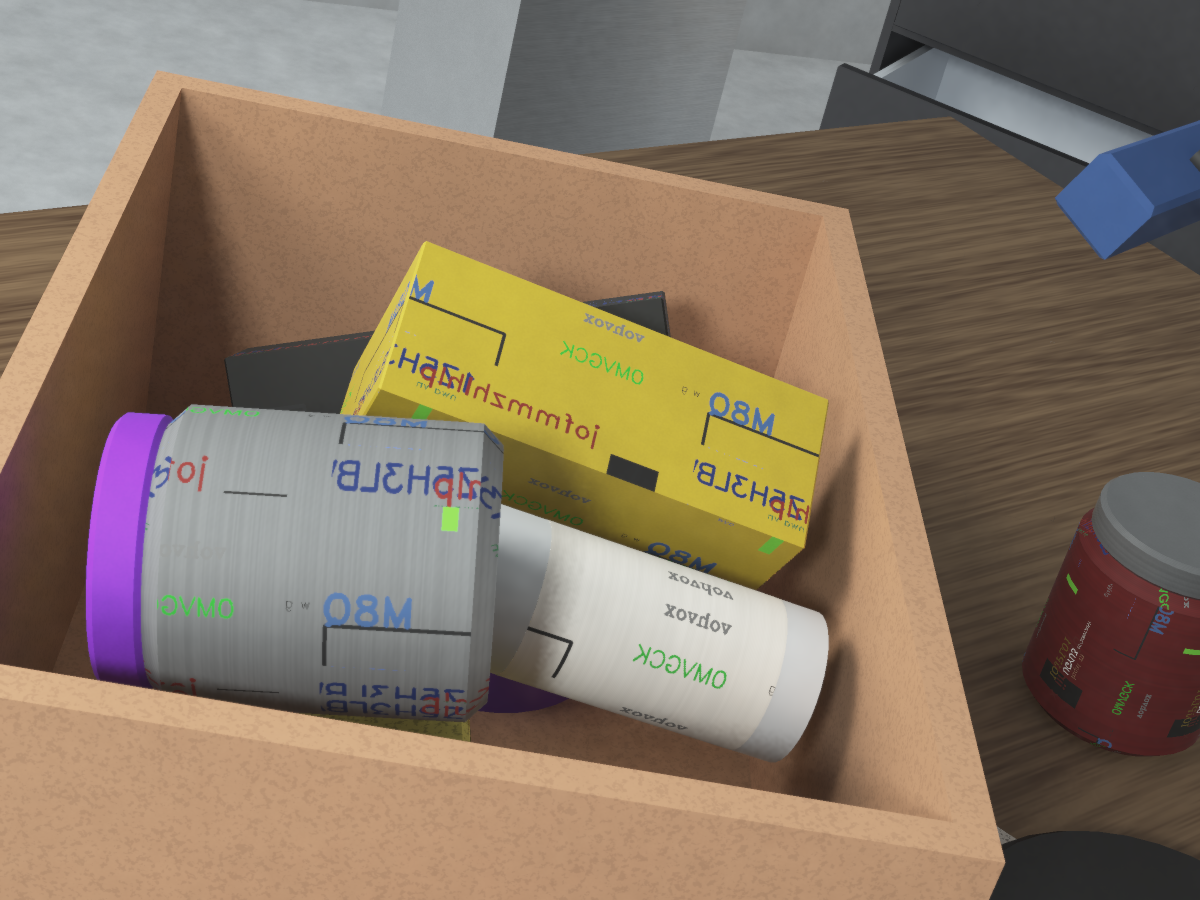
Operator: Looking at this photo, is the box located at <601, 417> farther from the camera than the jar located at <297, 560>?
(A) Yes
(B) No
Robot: (A)
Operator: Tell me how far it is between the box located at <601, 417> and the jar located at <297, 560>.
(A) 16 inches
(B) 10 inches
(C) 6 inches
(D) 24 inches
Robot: (C)
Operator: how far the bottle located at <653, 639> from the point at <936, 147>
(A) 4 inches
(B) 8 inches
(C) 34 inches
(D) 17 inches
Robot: (C)
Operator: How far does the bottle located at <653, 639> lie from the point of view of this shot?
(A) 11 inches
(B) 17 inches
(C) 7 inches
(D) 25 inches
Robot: (D)
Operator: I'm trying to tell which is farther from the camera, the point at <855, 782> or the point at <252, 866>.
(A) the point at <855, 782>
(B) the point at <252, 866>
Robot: (A)
